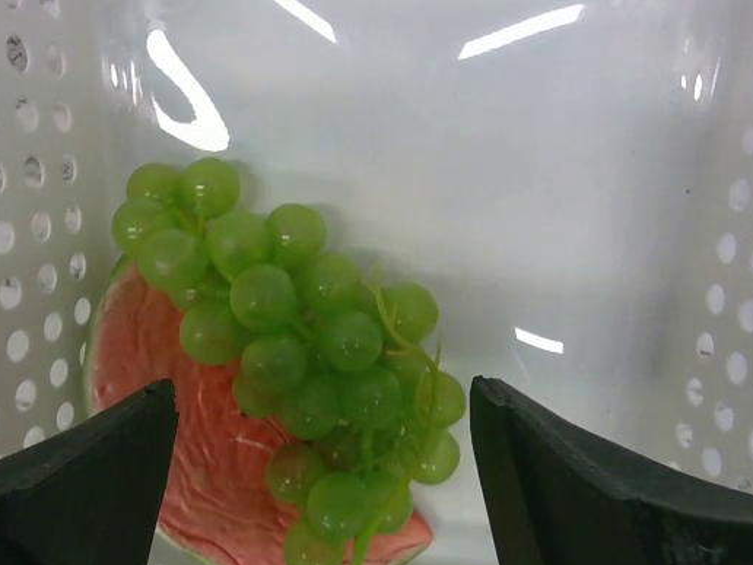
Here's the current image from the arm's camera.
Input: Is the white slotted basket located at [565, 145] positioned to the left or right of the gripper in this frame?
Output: I'm going with right.
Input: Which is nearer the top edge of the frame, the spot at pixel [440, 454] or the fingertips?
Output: The fingertips are closer to the top edge than the spot at pixel [440, 454].
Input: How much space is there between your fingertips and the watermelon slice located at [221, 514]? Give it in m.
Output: About 0.068m from the watermelon slice located at [221, 514].
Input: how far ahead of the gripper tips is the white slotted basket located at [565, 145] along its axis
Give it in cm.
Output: Roughly 7.2cm.
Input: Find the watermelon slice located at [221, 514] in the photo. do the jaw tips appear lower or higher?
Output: In the photo, the jaw tips appear higher than the watermelon slice located at [221, 514].
